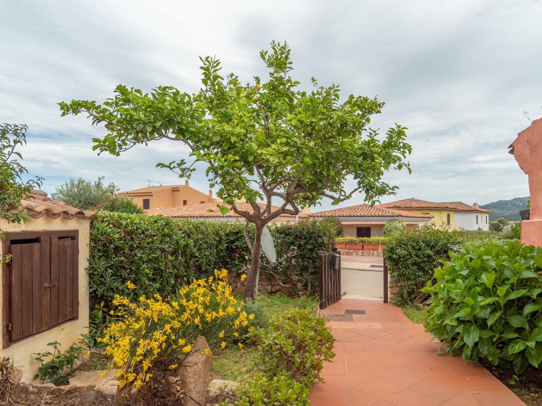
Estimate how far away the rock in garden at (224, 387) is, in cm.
339.3
